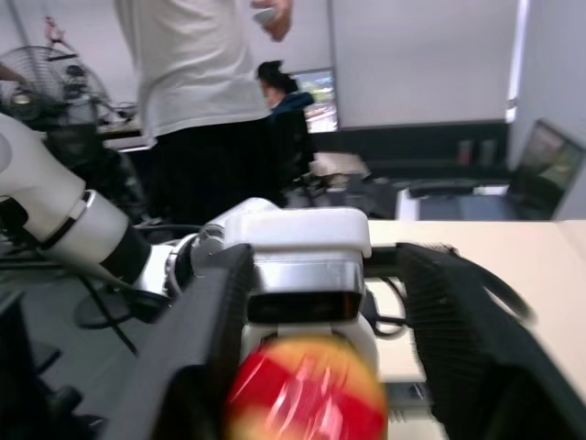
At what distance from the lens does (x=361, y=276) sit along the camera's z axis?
10.3cm

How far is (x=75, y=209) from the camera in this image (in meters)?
0.280

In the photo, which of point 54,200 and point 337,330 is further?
point 54,200

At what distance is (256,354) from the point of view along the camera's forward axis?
79 millimetres

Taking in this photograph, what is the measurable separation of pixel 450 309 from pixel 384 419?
27mm

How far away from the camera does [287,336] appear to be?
102mm

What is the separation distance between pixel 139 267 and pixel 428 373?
294 millimetres

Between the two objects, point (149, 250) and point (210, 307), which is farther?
point (149, 250)

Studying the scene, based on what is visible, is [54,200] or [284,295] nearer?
[284,295]

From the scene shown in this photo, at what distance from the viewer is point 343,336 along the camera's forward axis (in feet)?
0.343

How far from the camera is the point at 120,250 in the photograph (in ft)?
1.012

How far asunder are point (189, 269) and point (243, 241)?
224mm

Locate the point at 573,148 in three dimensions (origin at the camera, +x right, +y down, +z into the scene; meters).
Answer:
(0.592, -0.143, 0.741)

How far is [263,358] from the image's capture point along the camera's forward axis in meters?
0.076

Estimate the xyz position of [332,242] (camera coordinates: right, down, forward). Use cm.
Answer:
(1.3, 0.7, 10.5)

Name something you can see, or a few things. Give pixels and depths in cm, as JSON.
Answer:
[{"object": "yellow cap", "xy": [307, 390], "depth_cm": 7.2}]

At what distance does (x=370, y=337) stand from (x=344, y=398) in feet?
0.168

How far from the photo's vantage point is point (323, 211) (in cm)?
11.1
